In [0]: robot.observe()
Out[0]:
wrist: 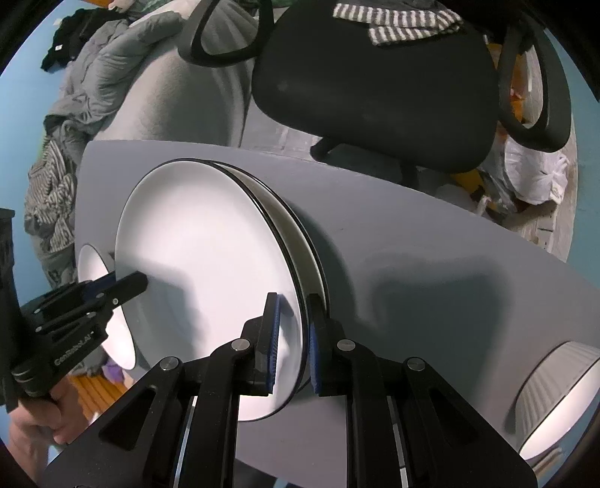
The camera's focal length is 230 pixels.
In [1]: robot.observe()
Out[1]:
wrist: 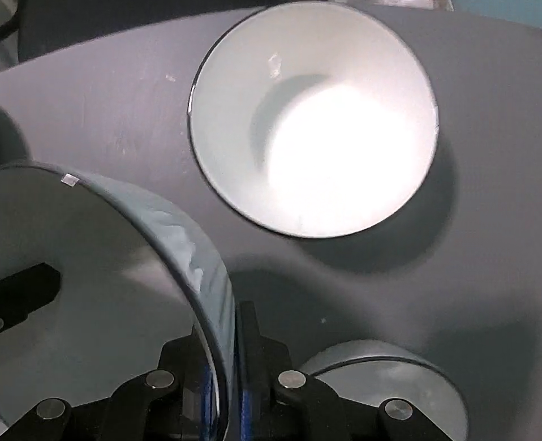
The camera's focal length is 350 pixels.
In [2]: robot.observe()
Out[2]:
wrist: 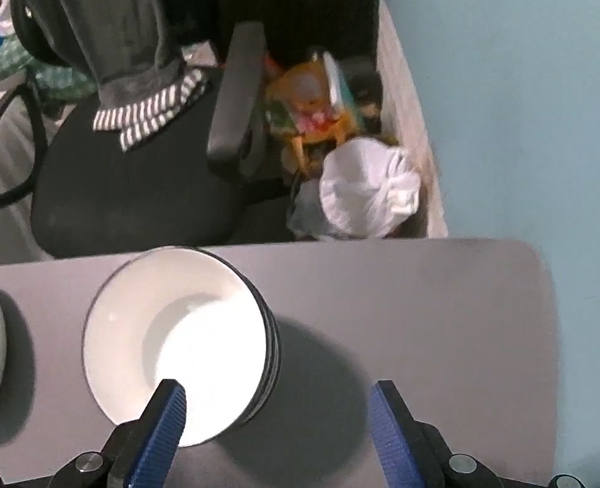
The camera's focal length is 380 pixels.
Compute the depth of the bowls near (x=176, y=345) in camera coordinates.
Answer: 9.2 inches
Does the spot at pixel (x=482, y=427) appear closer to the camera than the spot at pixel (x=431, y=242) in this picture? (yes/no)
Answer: yes
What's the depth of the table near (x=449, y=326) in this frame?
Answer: 10.1 inches
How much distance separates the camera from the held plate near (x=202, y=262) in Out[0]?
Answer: 5.6 inches
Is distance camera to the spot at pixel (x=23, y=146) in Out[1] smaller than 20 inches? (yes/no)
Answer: yes
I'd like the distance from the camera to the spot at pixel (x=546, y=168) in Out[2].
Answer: 10.2 inches
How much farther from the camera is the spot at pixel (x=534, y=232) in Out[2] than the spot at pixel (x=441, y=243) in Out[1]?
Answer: 4.2 inches
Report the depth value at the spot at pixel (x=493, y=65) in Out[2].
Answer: 12.6 inches
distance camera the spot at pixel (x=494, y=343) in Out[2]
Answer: 9.8 inches
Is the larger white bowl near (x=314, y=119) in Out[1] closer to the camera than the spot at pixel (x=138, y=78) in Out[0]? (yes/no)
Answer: yes
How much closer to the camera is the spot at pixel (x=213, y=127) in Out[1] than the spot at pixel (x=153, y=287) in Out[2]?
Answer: 2.8 inches
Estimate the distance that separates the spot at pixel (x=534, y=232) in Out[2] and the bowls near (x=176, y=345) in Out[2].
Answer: 11.8 inches
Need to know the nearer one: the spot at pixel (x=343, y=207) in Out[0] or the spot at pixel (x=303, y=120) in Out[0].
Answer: the spot at pixel (x=343, y=207) in Out[0]
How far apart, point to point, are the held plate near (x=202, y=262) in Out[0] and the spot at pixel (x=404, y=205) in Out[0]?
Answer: 5.0 inches
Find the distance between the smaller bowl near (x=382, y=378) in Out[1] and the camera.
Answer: 5.2 inches
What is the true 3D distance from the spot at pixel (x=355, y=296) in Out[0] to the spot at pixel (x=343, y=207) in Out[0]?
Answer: 2.0 inches
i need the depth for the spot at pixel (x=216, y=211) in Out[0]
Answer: 4.9 inches
